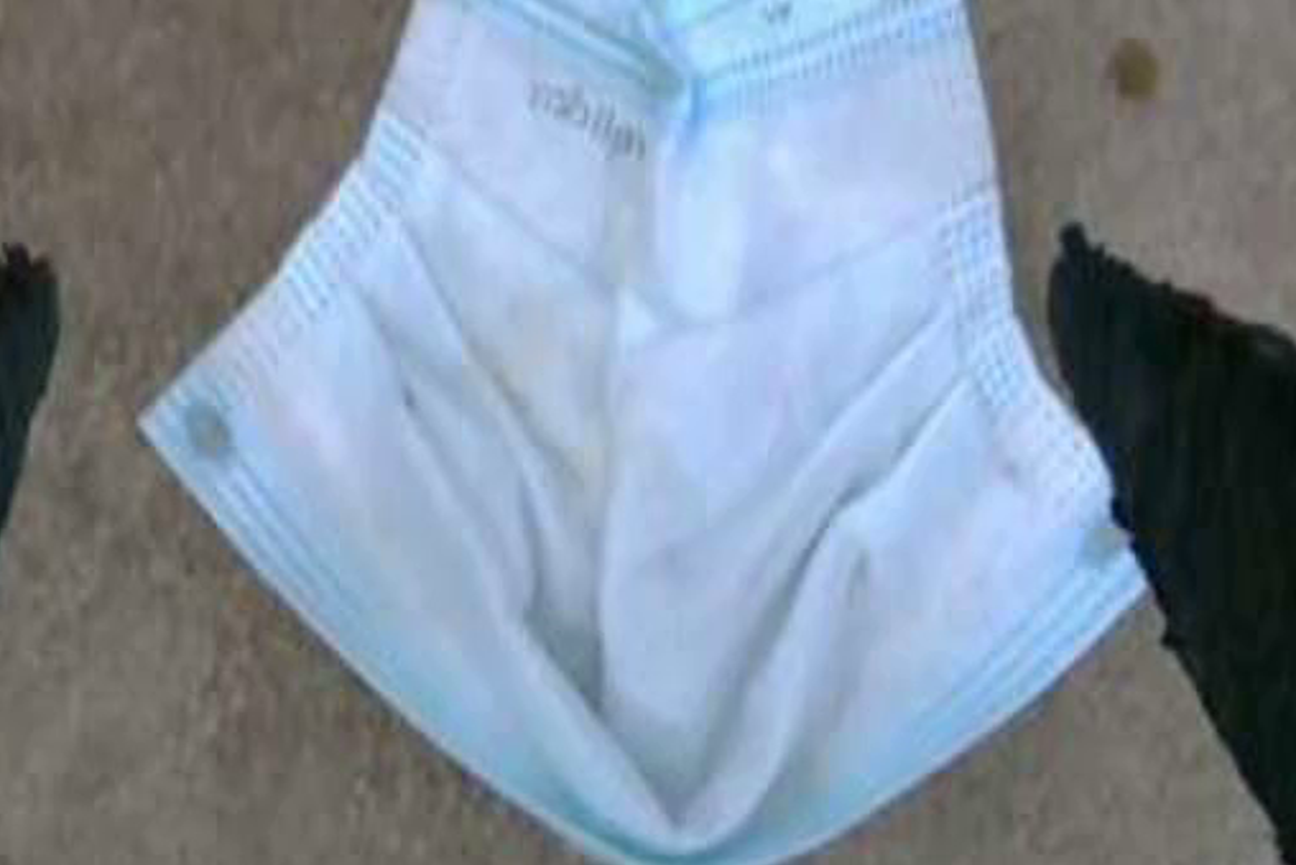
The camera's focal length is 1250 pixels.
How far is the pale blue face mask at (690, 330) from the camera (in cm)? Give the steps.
True span ≈ 12.1 cm
Opposite edges: (185, 480), (1000, 239)
Apparent span = √((1000 - 185)² + (480 - 239)²) = 850 px
Distance from the camera = focal length × true span / apparent span = 1250 × 12.1 / 850 = 17.8 cm
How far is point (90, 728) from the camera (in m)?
0.202
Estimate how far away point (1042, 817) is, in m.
0.175
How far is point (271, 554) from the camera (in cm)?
18.4
